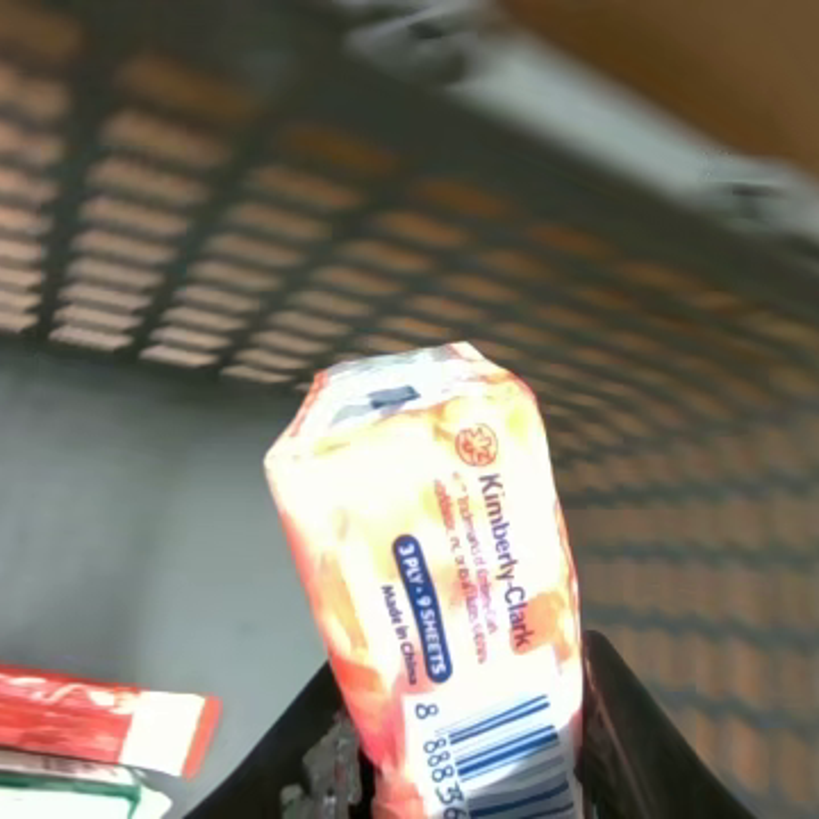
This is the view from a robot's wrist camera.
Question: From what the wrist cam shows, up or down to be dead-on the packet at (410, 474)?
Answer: up

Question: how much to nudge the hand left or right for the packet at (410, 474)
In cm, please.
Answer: left 0.5

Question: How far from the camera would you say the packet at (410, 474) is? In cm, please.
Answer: 6.9

